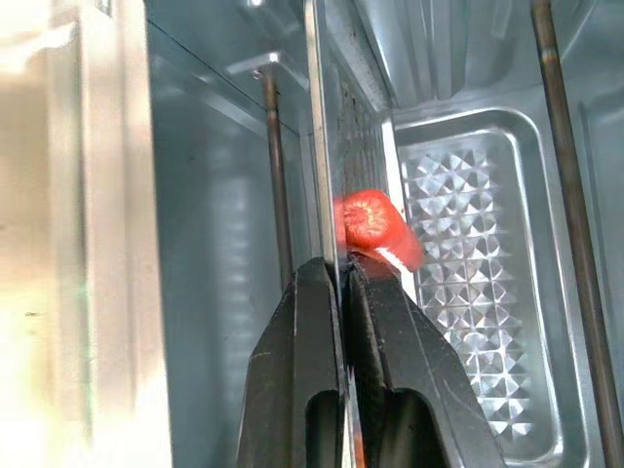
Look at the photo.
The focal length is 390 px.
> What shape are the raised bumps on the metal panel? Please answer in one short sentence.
The raised bumps are shaped like small pyramids.
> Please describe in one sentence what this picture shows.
The picture shows black gripper fingers at a thin upright edge inside a shiny metal enclosure, with a rounded red-orange object and dark rods nearby.
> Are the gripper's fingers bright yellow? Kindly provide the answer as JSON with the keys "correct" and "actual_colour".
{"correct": false, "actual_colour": "black"}
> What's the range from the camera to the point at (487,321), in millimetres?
272
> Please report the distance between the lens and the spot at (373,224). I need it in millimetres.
100
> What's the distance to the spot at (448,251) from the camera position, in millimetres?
287
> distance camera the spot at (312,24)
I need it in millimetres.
92
